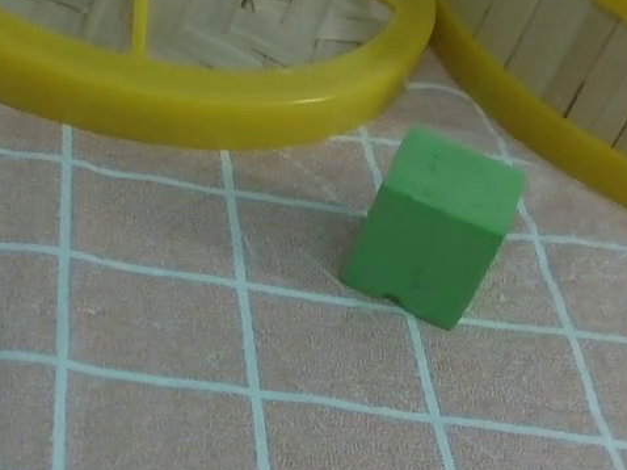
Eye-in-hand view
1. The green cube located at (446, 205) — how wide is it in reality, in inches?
1.3 in
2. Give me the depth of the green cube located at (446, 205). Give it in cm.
30.4 cm
